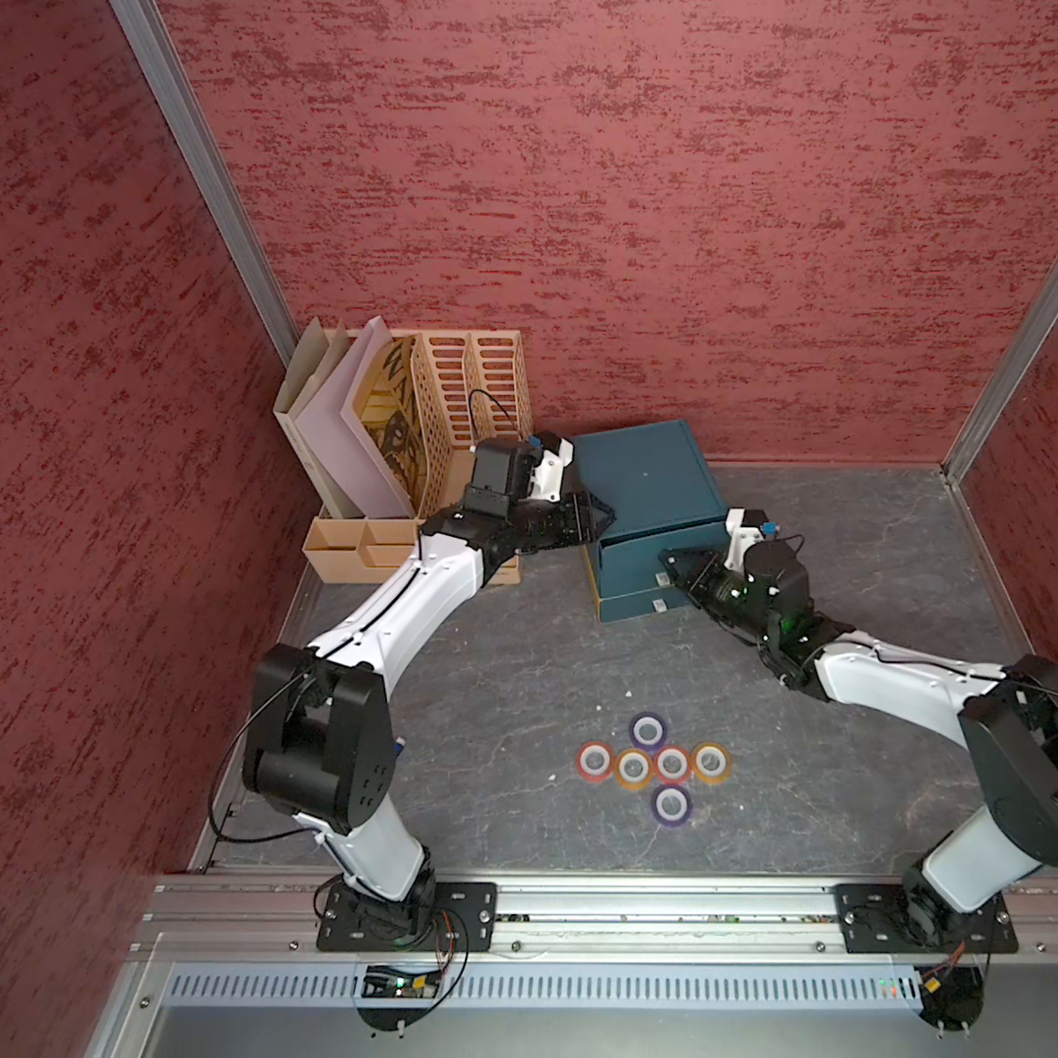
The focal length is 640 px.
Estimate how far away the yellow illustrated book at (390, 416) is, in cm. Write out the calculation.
Actual span: about 22.4 cm
Opposite edges: (382, 345), (397, 487)
Span in pixels = sqrt((397 - 382)^2 + (487 - 345)^2) = 143 px
Depth = focal length * actual span / span in pixels = 640 * 22.4 / 143 = 100.3 cm
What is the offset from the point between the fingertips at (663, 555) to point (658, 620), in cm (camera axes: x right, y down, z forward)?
0.0, 11.0, 14.0
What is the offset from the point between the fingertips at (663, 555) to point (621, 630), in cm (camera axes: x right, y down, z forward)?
-5.8, 12.5, 13.0
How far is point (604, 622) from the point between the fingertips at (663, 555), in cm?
19.3
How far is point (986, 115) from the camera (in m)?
0.800
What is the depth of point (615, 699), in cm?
93.7
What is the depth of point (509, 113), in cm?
79.7
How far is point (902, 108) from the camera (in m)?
0.796
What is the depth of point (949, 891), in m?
0.631
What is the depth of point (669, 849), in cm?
80.9
